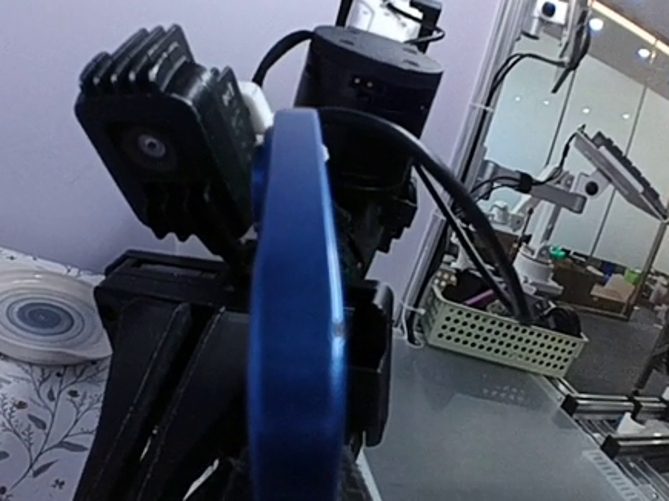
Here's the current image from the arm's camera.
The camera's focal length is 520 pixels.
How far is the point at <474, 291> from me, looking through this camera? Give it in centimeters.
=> about 88.9 centimeters
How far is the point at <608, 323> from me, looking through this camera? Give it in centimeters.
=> about 445.4 centimeters
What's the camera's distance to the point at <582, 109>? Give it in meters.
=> about 3.853 meters
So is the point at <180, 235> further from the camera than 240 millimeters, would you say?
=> nope
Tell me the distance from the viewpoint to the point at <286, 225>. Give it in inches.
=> about 2.5 inches
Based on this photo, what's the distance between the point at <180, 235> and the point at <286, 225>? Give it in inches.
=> about 3.2 inches
